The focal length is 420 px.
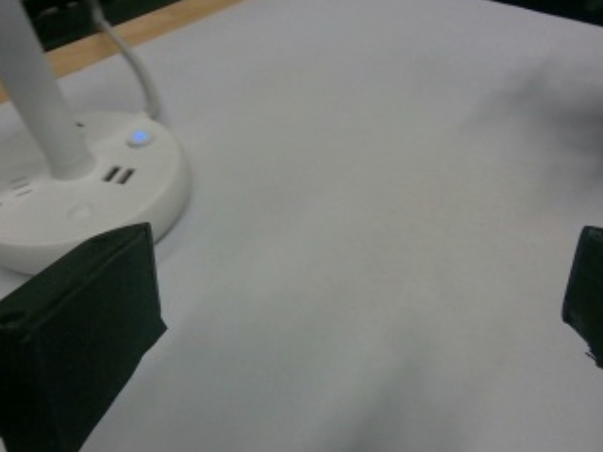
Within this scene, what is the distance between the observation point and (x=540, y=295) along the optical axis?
214mm

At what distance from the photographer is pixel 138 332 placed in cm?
8.3

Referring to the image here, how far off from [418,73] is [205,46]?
204mm

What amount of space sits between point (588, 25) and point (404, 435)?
0.498m

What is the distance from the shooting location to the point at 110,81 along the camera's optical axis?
1.181ft

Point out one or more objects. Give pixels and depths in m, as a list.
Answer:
- stem (22, 81): 0.190 m
- small lit blue button (138, 138): 0.256 m

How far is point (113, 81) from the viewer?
36.0 centimetres

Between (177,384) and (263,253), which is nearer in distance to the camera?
(177,384)

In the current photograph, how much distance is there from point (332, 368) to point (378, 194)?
12.1cm

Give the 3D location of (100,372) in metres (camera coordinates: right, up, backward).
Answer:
(-0.034, -0.025, -0.072)

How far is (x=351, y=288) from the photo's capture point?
0.220 metres

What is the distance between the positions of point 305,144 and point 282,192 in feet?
0.173

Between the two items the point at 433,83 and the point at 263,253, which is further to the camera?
the point at 433,83

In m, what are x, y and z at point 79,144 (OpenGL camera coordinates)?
(-0.118, 0.044, -0.227)

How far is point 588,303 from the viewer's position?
3.10 inches

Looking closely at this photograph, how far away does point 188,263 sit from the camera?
0.759ft

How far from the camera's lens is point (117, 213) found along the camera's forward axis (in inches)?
8.55
